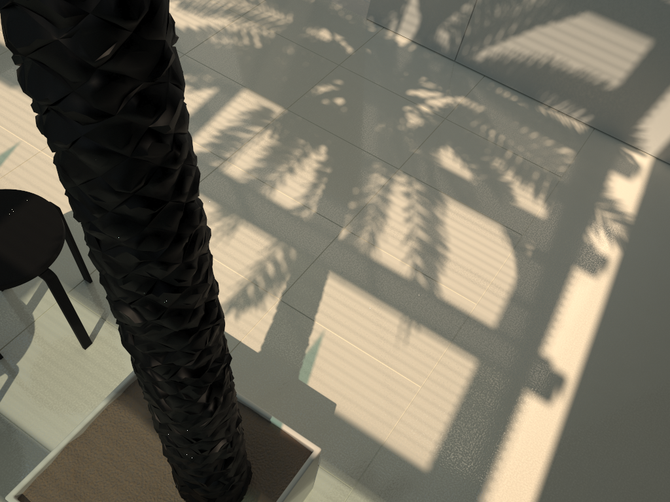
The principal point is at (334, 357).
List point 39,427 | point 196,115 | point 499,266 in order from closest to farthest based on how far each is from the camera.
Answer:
1. point 39,427
2. point 499,266
3. point 196,115

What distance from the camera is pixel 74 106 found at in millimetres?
811

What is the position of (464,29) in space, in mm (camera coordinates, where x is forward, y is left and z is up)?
(5270, -1200, 3027)

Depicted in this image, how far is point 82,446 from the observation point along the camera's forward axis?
8.70 ft

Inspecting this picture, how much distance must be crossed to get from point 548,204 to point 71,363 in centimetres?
377

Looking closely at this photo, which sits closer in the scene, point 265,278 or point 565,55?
point 265,278

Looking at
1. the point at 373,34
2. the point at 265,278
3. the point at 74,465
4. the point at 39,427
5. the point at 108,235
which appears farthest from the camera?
the point at 373,34

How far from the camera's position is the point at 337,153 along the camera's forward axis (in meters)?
4.69

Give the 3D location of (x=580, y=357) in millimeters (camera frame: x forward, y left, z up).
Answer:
(3930, -1688, -1)

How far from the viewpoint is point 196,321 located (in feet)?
4.39

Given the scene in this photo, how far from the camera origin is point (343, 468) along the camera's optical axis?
3.37 meters

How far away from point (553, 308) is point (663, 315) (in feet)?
2.73

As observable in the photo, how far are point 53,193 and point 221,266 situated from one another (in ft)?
4.60

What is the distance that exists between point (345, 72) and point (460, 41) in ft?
3.75

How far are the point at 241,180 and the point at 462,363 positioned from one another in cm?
222

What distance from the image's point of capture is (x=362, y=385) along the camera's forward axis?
366 centimetres

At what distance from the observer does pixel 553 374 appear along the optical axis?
384 centimetres

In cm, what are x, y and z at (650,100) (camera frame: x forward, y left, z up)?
(484, -267, 218)

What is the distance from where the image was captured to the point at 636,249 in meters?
4.49

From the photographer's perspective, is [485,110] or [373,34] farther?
[373,34]

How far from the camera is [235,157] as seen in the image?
456 centimetres

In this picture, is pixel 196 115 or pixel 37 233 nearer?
pixel 37 233

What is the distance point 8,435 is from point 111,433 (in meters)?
1.00
